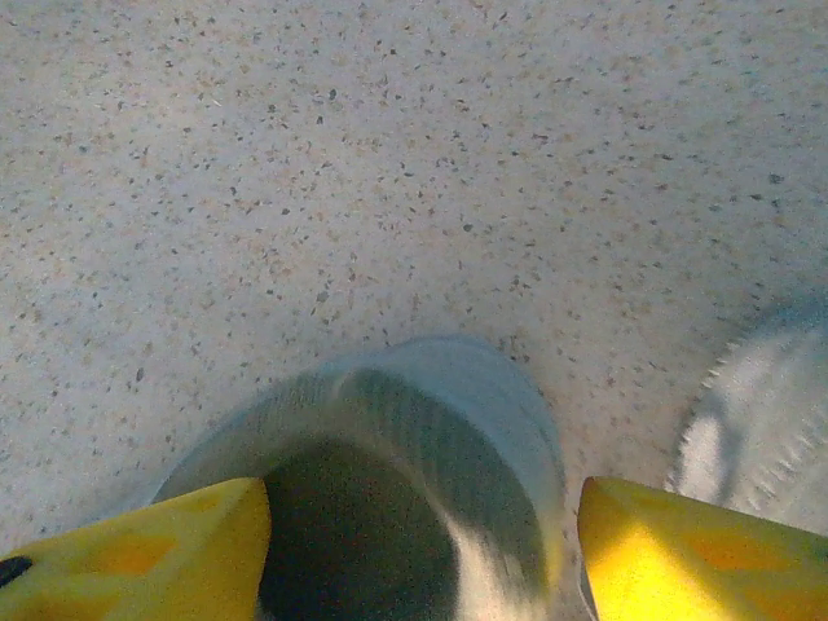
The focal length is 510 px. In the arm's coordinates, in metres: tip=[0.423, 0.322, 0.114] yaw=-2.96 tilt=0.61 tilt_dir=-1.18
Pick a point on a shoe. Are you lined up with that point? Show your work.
Shoe: at (388, 426)
Spot straight below the gripper: (459, 443)
Error right in the image ≈ -0.004 m
Error up in the image ≈ 0.015 m
Image right, in the arm's axes = (cos(yaw), sin(yaw)) = (cos(-2.96), sin(-2.96)) = (-0.984, -0.181)
Image up, in the arm's axes = (-sin(yaw), cos(yaw)) = (0.181, -0.984)
Move = error right × image right + error up × image up = -0.004 × (-0.984, -0.181) + 0.015 × (0.181, -0.984) = (0.007, -0.014) m
Goal = tip + move = (0.423, 0.322) + (0.007, -0.014) = (0.430, 0.308) m
Distance to move = √(0.007² + (-0.014)²) = 0.016 m
Lined up (within 0.02 m)? 0.016 < 0.02, so yes
